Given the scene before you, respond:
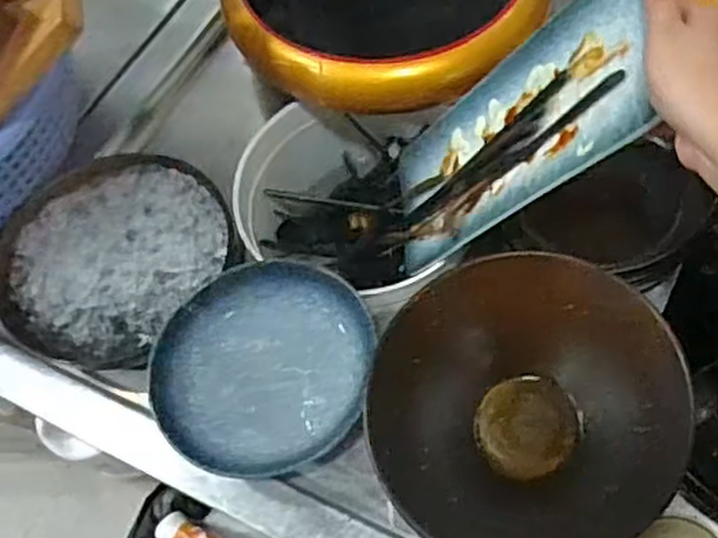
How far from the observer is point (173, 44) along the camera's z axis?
34.14 inches

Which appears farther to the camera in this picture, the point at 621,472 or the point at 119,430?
the point at 119,430

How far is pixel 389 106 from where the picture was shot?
2.416 feet

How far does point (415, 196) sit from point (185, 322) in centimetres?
23.2

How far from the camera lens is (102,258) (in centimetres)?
71.8

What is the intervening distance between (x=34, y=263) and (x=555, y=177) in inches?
18.18

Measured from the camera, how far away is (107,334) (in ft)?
2.286

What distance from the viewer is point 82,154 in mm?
806

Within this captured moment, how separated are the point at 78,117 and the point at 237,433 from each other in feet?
1.257

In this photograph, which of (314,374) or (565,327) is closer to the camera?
(565,327)

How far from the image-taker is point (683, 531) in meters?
0.542

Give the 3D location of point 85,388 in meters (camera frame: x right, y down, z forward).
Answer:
(-0.222, 0.101, 0.705)

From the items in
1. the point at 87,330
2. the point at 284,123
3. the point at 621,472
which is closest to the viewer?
the point at 621,472

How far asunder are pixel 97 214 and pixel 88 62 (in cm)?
19.5

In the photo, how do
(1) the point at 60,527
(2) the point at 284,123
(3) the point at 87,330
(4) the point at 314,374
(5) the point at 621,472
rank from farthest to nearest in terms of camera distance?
1. (1) the point at 60,527
2. (2) the point at 284,123
3. (3) the point at 87,330
4. (4) the point at 314,374
5. (5) the point at 621,472

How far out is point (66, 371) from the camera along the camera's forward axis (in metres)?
0.709

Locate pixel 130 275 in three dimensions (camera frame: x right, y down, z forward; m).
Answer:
(-0.187, 0.006, 0.707)

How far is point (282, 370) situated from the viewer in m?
0.641

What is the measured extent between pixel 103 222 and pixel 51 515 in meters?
0.924

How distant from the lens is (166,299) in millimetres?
698

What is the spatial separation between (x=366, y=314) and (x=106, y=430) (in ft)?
0.790

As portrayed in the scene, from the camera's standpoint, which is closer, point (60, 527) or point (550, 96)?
point (550, 96)

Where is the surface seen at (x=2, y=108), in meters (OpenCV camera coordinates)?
(-0.257, -0.119, 0.637)
